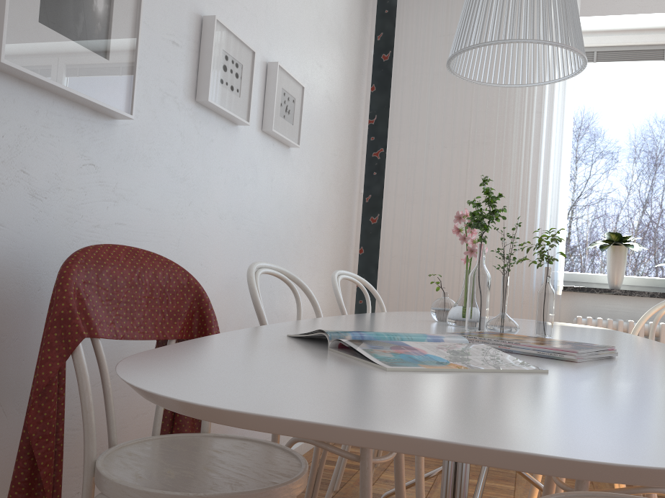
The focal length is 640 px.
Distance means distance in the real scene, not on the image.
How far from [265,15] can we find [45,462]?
1.86m

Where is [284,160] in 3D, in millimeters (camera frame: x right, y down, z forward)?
(-204, -379, 2756)

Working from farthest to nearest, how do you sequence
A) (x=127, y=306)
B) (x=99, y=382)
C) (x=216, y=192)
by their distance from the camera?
1. (x=216, y=192)
2. (x=99, y=382)
3. (x=127, y=306)

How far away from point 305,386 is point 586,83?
3.67 metres

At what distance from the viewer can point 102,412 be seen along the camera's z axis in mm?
1661

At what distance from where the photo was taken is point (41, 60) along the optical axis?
4.39 feet

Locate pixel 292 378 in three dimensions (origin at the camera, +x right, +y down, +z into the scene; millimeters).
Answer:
(-44, 145, 713)

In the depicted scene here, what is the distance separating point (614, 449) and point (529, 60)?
3433 mm

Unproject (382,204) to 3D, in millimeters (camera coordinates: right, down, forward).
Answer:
(302, -273, 3887)

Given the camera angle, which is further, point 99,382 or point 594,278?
point 594,278

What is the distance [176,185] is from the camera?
195 centimetres

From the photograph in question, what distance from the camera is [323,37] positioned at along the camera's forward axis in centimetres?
315

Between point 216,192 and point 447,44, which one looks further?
point 447,44

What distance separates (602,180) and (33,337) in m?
3.29

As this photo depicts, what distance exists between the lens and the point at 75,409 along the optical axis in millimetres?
1560

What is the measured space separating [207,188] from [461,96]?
2069 millimetres

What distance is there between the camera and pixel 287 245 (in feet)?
9.30

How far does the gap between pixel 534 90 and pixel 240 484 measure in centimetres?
308

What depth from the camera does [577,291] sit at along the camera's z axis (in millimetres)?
3478

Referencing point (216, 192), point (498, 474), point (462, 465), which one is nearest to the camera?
point (462, 465)

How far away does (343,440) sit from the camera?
1.69 feet

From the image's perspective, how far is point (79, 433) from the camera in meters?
1.58
